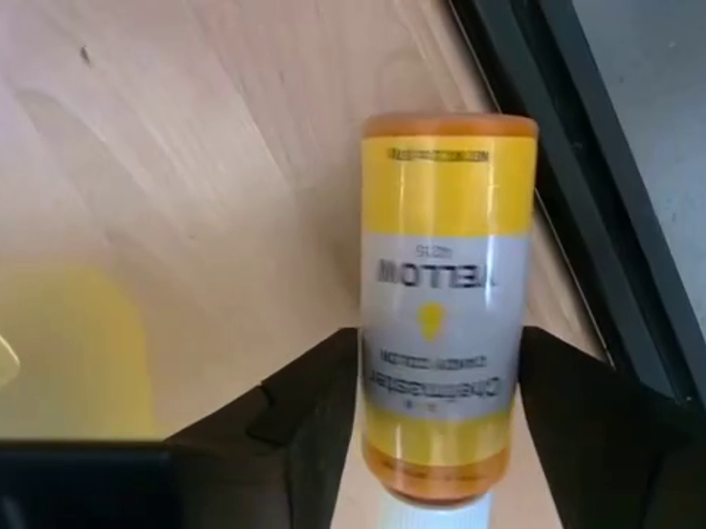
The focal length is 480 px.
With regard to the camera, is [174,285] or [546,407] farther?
[174,285]

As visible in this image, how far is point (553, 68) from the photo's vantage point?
111 millimetres

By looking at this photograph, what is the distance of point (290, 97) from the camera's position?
0.119m

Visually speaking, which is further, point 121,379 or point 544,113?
point 121,379

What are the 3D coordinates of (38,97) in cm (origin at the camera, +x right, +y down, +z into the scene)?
(-7.6, -4.1, 12.3)

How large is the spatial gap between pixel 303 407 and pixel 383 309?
0.097 feet

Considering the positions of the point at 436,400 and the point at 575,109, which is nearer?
the point at 436,400

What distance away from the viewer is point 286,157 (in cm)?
12.2

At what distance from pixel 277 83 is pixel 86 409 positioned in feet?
0.338

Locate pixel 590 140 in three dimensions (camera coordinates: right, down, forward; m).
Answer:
(0.059, -0.031, 0.113)

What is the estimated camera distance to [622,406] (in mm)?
64

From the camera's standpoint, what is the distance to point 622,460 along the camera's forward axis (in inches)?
2.41

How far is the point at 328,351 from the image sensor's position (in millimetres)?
91

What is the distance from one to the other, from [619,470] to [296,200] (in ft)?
0.301

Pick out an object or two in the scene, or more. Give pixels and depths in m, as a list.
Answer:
- small yellow food coloring bottle (447, 294): 0.086 m

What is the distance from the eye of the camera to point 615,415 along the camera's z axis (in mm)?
63

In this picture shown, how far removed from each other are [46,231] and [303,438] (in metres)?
0.101

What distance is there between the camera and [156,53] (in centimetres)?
11.9
